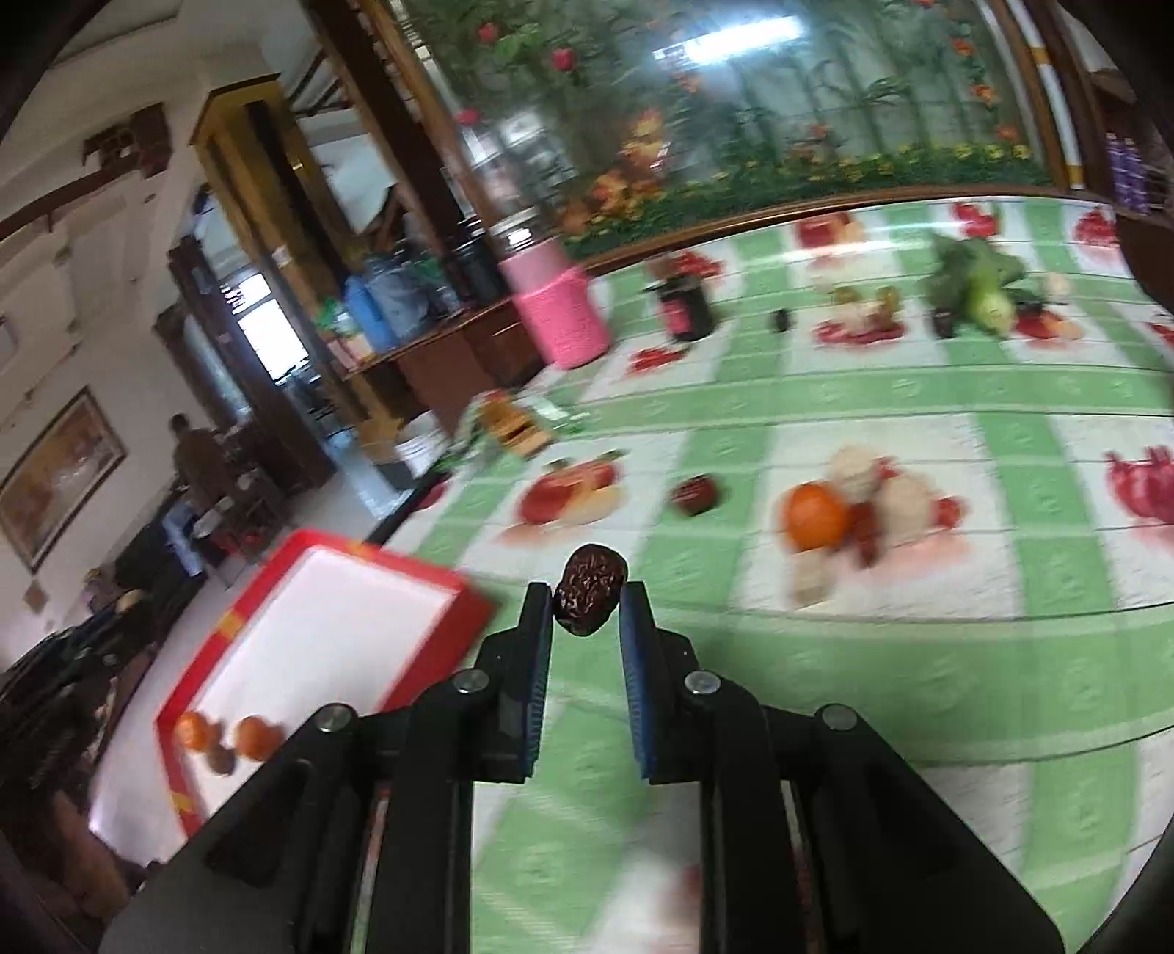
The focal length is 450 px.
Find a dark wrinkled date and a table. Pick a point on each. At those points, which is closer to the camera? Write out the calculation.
Dark wrinkled date: pixel (589, 599), depth ≈ 12.1 cm
Table: pixel (844, 632), depth ≈ 15.1 cm
Comparison: 12.1 < 15.1
Closer: dark wrinkled date
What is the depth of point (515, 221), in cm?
41.2
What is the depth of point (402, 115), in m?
1.15
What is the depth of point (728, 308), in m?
0.46
